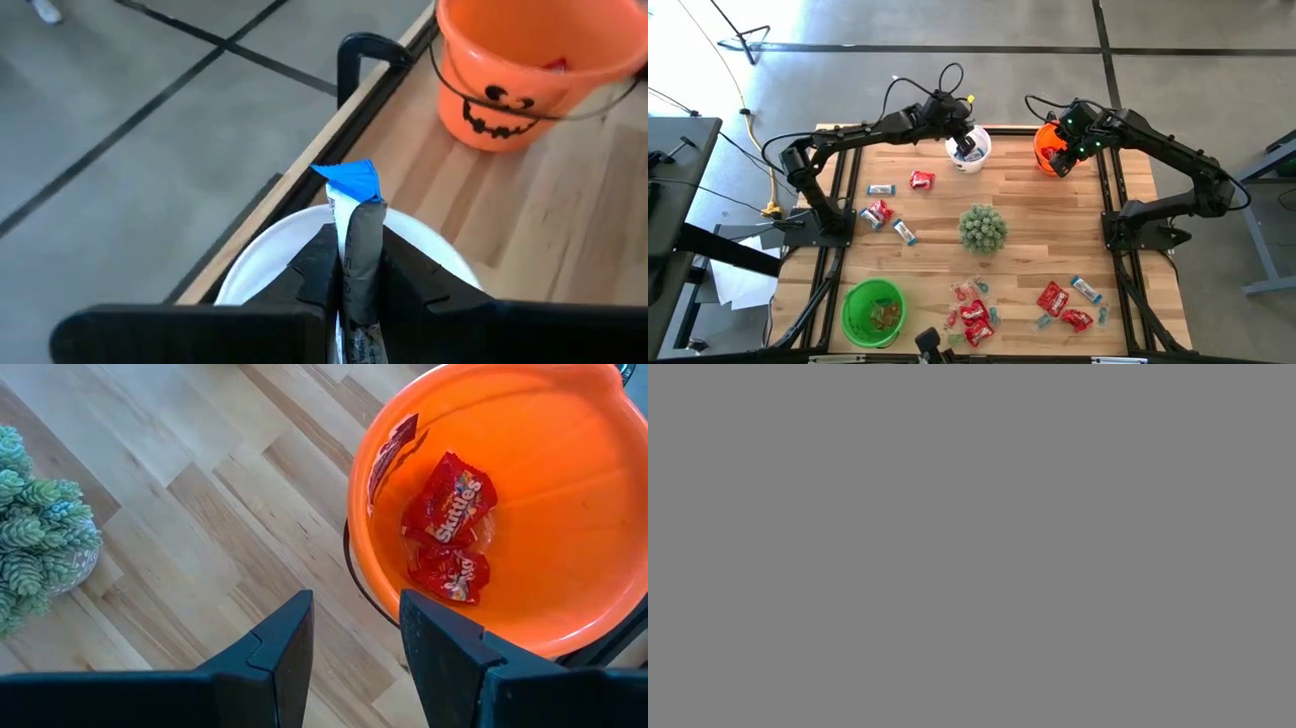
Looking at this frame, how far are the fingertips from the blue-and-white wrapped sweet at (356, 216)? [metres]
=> 0.031 m
